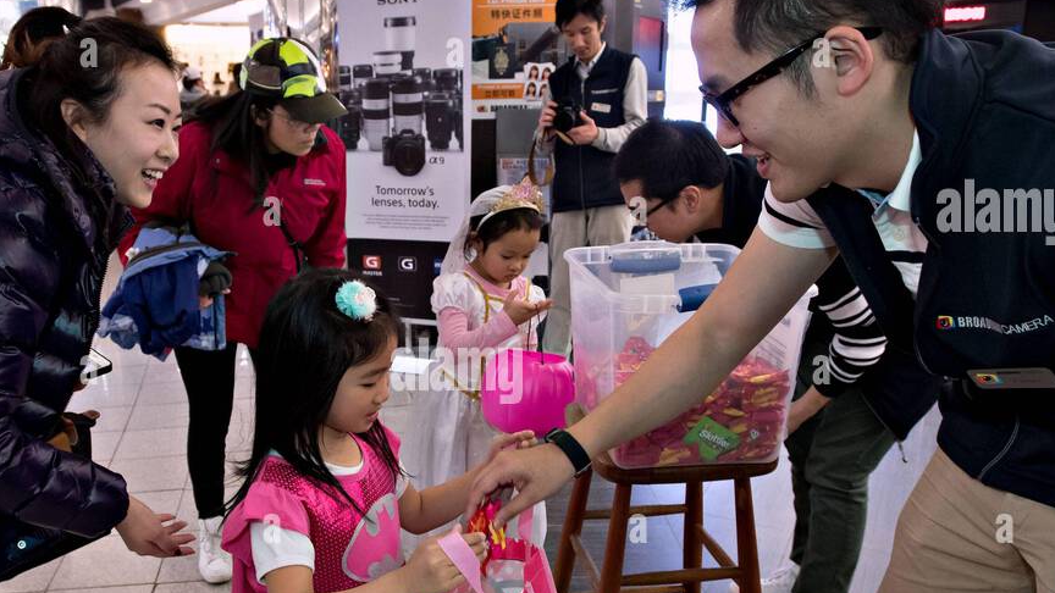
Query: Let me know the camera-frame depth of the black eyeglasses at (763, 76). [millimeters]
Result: Estimated at 869 millimeters.
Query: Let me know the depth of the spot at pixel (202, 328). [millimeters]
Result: Estimated at 1811 millimeters.
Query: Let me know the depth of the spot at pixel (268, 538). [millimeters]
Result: Estimated at 998 millimeters.
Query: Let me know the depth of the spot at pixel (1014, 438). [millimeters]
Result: Estimated at 919 millimeters.
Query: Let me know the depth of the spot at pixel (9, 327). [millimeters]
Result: Estimated at 926 millimeters.
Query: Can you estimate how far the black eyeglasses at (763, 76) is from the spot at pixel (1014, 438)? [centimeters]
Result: Roughly 37.1 centimeters.
